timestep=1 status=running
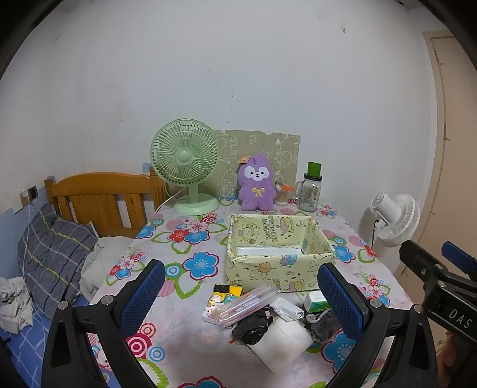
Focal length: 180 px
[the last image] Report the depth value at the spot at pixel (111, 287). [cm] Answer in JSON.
{"answer_cm": 29.2}
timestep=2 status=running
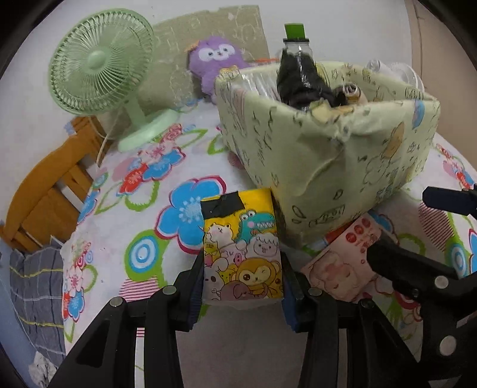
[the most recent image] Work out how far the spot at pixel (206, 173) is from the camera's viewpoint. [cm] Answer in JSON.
{"answer_cm": 20.9}
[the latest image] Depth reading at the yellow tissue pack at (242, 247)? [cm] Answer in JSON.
{"answer_cm": 10.4}
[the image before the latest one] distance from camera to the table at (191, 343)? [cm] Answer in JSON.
{"answer_cm": 22.2}
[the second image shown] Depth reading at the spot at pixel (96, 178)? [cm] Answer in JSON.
{"answer_cm": 29.7}
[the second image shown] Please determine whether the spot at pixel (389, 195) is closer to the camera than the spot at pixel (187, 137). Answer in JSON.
{"answer": true}
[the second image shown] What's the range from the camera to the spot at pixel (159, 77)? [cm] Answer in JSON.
{"answer_cm": 37.8}
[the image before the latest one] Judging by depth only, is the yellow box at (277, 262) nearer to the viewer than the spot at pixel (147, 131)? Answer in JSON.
{"answer": true}
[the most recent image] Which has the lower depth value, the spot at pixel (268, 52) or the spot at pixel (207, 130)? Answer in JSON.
{"answer": "spot at pixel (207, 130)"}
